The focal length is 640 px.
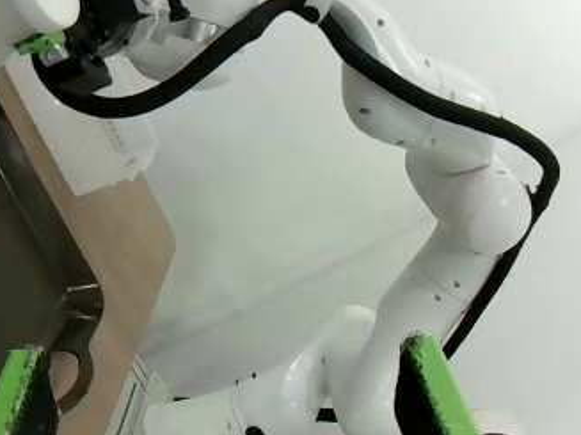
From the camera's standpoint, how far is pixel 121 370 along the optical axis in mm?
633

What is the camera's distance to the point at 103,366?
1.968 ft

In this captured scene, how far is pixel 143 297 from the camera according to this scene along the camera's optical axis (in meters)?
0.77

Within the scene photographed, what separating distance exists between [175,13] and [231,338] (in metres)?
1.35

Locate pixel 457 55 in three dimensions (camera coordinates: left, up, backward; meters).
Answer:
(-0.411, 0.382, -1.496)

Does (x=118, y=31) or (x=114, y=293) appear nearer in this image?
(x=118, y=31)

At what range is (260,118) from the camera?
1.54 meters

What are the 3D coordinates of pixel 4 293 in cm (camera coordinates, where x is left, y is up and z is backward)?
(22.9, -6.5, -48.3)

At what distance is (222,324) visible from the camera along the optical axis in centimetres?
172.7

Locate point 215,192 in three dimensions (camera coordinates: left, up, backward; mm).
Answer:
(185, 61, -1594)

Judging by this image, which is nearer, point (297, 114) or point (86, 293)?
point (86, 293)

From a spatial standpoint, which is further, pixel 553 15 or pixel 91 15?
pixel 553 15

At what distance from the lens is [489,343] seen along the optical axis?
178.2cm

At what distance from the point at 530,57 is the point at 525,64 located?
23 millimetres

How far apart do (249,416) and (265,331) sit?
682 mm

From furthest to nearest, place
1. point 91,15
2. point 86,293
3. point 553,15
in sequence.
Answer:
1. point 553,15
2. point 86,293
3. point 91,15

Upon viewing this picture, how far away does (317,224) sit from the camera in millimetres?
1644

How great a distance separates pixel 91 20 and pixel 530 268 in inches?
59.92

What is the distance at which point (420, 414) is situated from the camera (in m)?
0.12

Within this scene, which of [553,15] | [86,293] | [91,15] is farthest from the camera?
[553,15]

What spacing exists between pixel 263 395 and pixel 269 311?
26.15 inches

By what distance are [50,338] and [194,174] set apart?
1076mm

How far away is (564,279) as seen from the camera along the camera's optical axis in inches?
68.15
